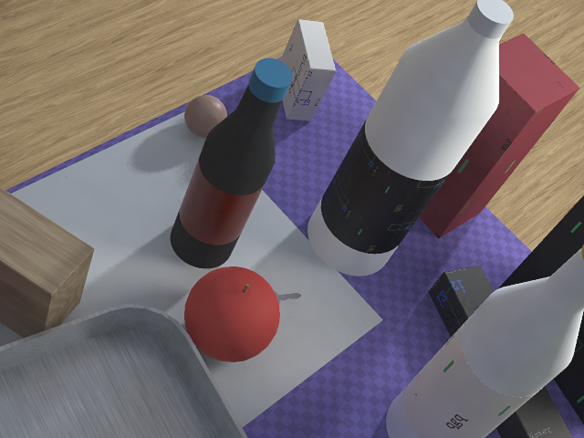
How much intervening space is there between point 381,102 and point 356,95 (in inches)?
11.34

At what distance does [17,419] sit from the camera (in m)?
0.743

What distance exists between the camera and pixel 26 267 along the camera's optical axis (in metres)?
0.726

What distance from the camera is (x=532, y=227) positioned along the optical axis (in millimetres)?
2420

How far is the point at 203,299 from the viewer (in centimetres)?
78.7

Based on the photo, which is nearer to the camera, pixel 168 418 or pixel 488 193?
pixel 168 418

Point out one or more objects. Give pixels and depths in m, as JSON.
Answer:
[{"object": "bottle", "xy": [411, 141], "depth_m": 0.781}]

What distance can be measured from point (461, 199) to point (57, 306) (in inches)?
16.20

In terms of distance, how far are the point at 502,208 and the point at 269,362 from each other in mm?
1682

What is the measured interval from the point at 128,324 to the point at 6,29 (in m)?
1.631

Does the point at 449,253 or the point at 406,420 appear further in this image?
the point at 449,253

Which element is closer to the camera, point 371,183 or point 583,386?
point 371,183

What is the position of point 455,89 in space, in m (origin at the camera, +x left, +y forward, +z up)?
(-0.127, 0.742, 0.100)

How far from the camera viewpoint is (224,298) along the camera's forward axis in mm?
782

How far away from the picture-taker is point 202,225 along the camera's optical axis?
2.730 feet

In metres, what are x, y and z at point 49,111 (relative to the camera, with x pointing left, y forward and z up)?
(0.544, 2.153, 0.241)

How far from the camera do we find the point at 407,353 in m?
0.898

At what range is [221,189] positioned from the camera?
0.789 meters
